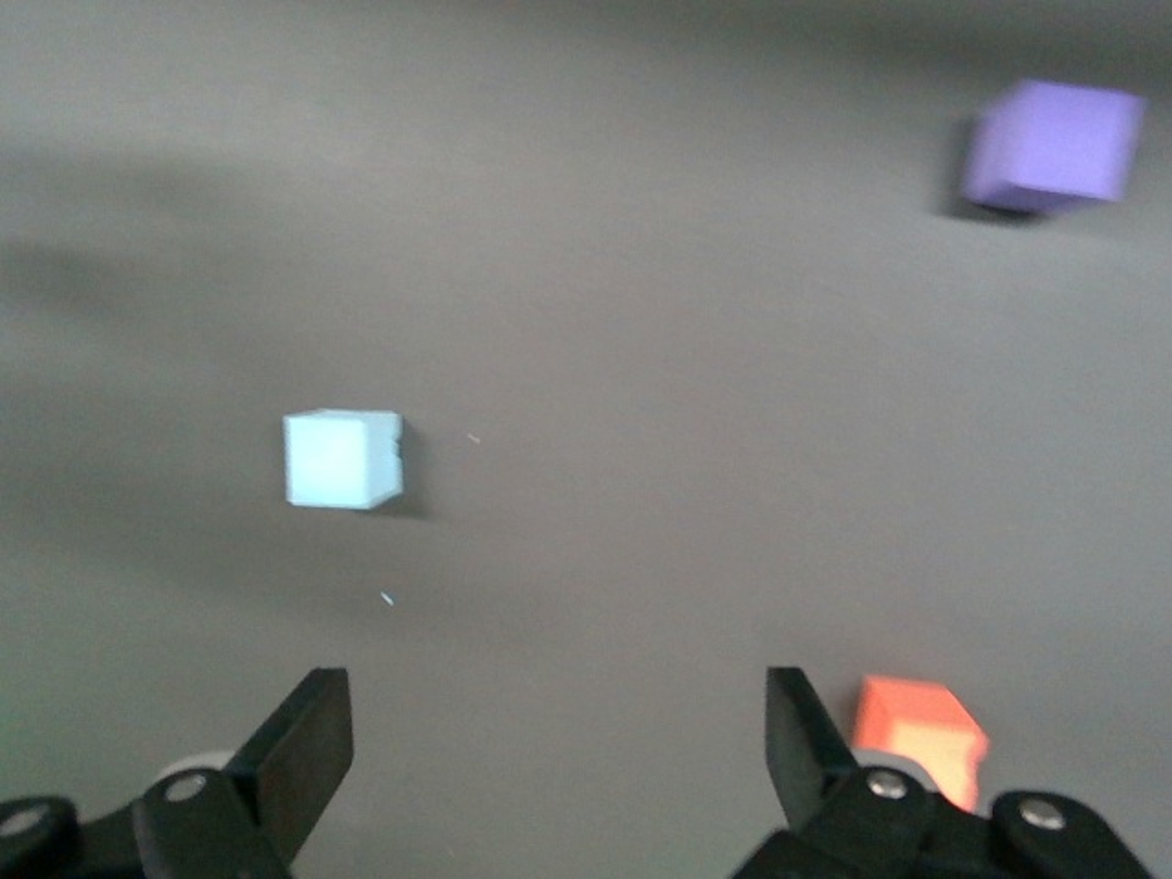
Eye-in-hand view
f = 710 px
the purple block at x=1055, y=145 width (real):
8 cm.
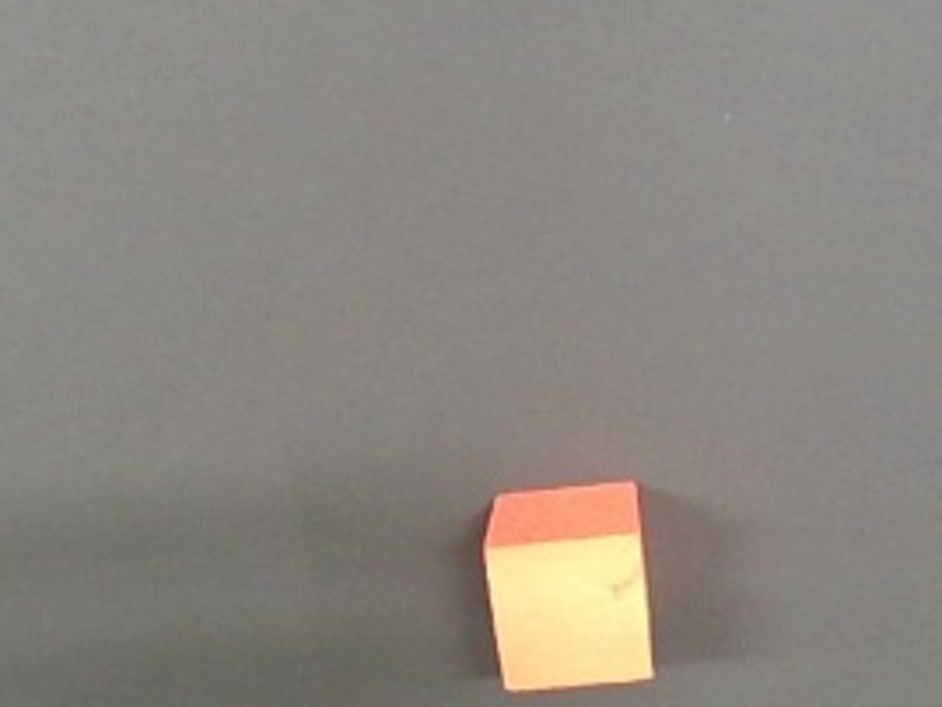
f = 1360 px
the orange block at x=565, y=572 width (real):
6 cm.
